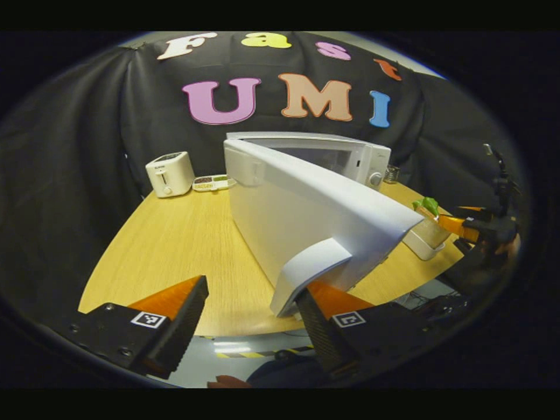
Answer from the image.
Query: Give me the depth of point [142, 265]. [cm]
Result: 26.7 cm.
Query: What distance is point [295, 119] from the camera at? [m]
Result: 0.704 m.
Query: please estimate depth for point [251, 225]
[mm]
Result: 299 mm.
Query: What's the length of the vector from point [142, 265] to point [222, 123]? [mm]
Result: 652 mm.
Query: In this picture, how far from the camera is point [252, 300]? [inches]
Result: 9.7 in.
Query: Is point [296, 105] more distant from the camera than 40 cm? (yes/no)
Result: Yes.
